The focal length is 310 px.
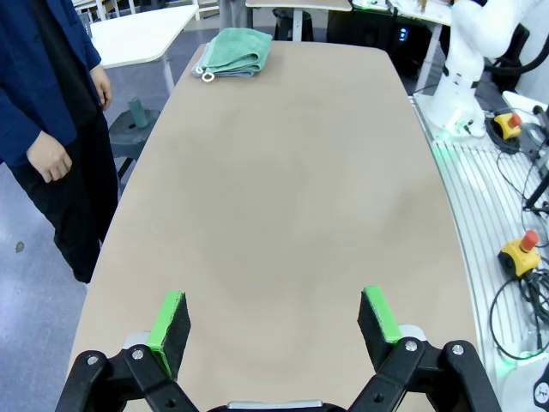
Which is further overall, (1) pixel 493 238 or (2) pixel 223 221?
(1) pixel 493 238

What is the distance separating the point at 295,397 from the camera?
1.115 feet

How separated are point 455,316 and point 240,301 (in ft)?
1.044

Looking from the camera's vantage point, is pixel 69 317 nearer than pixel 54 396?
No

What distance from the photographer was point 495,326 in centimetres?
49.7

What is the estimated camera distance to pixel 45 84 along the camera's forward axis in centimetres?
54.1

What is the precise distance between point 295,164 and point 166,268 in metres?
0.291

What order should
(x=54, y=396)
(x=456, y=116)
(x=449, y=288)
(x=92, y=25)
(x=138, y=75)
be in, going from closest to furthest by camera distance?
1. (x=449, y=288)
2. (x=456, y=116)
3. (x=54, y=396)
4. (x=92, y=25)
5. (x=138, y=75)

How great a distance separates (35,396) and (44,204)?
1077 millimetres

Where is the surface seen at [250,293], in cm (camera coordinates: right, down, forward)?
(-3.2, 11.4, 42.5)

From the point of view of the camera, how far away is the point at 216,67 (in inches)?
29.25

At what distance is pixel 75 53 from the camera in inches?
23.73

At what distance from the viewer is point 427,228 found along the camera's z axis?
480mm

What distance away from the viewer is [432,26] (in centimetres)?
168.4

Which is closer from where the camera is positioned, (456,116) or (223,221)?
(223,221)

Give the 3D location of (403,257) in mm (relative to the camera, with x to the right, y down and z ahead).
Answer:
(201, 70, 451)

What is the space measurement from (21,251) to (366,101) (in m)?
1.985

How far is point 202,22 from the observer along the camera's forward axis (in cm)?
323.1

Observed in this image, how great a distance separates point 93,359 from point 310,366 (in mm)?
336

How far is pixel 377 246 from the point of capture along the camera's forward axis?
18.23 inches

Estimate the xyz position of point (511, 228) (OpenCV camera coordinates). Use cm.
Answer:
(61.3, 4.4, 63.6)

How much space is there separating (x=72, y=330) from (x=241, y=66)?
1389 mm

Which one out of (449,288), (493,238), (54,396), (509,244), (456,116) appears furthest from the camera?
(54,396)
